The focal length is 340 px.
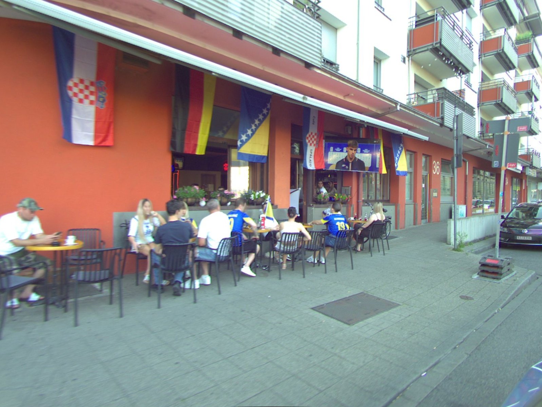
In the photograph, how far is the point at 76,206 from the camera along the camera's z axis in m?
5.27

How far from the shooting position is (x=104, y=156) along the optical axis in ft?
17.8

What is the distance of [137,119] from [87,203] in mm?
1585

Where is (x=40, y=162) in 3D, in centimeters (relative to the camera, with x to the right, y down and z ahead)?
(-346, -59, 507)

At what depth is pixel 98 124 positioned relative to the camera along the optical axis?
5233 millimetres

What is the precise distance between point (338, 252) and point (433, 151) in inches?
405

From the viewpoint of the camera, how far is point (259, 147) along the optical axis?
24.1 ft

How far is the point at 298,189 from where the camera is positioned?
9.50 meters

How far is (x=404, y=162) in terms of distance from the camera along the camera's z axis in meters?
11.9

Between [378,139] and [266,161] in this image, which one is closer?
[266,161]

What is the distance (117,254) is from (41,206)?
5.32 feet

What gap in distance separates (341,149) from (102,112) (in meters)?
6.63

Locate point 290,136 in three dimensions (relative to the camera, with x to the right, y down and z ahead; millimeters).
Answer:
(504, -1626, 8532)

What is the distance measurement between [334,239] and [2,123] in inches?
227

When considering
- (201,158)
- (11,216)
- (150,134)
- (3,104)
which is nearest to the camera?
(11,216)

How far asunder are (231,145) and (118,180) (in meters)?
2.89

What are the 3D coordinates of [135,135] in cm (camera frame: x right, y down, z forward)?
(-233, -113, 577)

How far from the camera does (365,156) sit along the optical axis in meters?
9.94

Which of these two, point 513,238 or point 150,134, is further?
point 513,238

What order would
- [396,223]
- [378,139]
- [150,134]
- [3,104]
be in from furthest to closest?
[396,223] > [378,139] > [150,134] > [3,104]

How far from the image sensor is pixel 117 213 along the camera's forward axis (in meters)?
5.67

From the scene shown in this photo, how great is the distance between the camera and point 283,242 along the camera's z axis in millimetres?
6064

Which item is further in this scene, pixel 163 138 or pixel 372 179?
pixel 372 179
